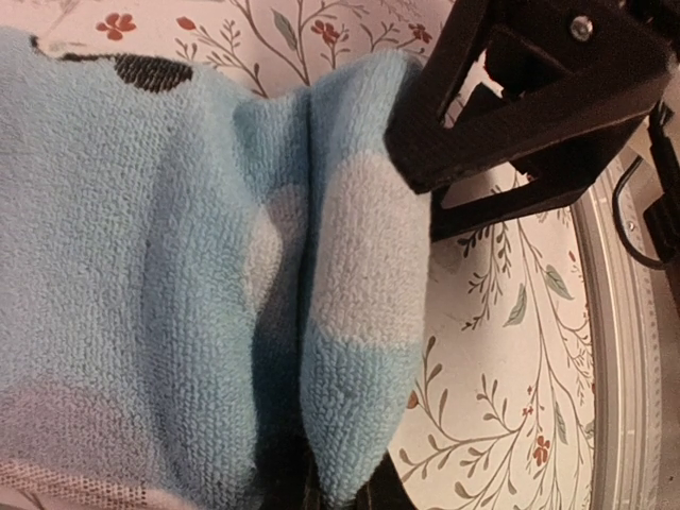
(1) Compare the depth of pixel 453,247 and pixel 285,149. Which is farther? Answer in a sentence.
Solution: I'd go with pixel 453,247.
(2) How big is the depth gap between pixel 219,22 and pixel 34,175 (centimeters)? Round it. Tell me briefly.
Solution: 6 cm.
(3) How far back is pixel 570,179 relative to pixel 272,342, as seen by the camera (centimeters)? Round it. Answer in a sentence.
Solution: It's 4 cm deeper.
